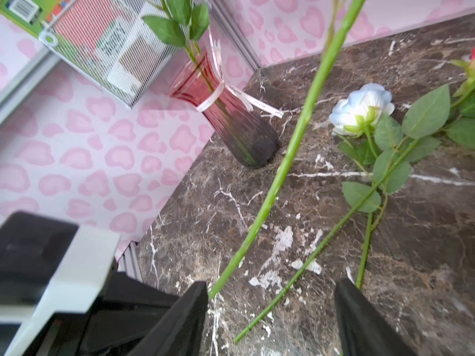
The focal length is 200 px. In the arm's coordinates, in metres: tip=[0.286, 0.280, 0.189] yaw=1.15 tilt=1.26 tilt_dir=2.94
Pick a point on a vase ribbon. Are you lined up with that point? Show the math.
Vase ribbon: pixel (250, 101)
Going straight down, the gripper lands at: (367, 333)
Offset right in the image: about -0.077 m
Offset up in the image: about 0.326 m
Image right, in the arm's axes = (cos(yaw), sin(yaw)) = (cos(1.15), sin(1.15)) = (0.408, 0.913)
Image up, in the arm's axes = (-sin(yaw), cos(yaw)) = (-0.913, 0.408)
Move = offset right * image right + offset up * image up = -0.077 * (0.408, 0.913) + 0.326 * (-0.913, 0.408) = (-0.329, 0.063) m
Target = tip + move = (0.286, 0.280) + (-0.329, 0.063) = (-0.043, 0.343) m
Length of the move = sqrt((-0.329)^2 + 0.063^2) = 0.335 m
Lined up (within 0.02 m)? 0.335 >= 0.02, so no
